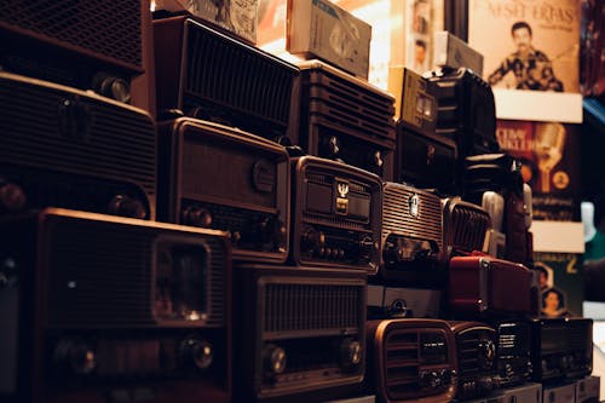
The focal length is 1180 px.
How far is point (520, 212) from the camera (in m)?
3.498
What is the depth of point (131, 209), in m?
1.983
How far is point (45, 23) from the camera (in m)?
1.972
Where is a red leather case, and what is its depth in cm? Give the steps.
Pixel: (488, 286)
Edges: (449, 280), (530, 294)
Size in pixels = sqrt((530 - 449)^2 + (294 - 280)^2) = 82 px
Physical size ≈ 20.8 cm
Depth = focal length * physical size / size in pixels = 1180 * 20.8 / 82 = 299.3 cm
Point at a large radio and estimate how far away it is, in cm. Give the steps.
Pixel: (224, 80)
Edges: (155, 44), (297, 117)
Size in pixels = sqrt((297 - 155)^2 + (117 - 44)^2) = 160 px
Physical size ≈ 31.3 cm
Depth = focal length * physical size / size in pixels = 1180 * 31.3 / 160 = 230.8 cm
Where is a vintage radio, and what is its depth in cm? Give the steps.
Pixel: (226, 185)
Edges: (160, 127), (287, 239)
Size in pixels = sqrt((287 - 160)^2 + (239 - 127)^2) = 169 px
Physical size ≈ 31.6 cm
Depth = focal length * physical size / size in pixels = 1180 * 31.6 / 169 = 220.6 cm
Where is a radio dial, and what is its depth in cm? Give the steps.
Pixel: (75, 357)
Edges: (55, 349), (96, 366)
Size in pixels = sqrt((96 - 55)^2 + (366 - 349)^2) = 44 px
Physical size ≈ 6.7 cm
Depth = focal length * physical size / size in pixels = 1180 * 6.7 / 44 = 179.7 cm
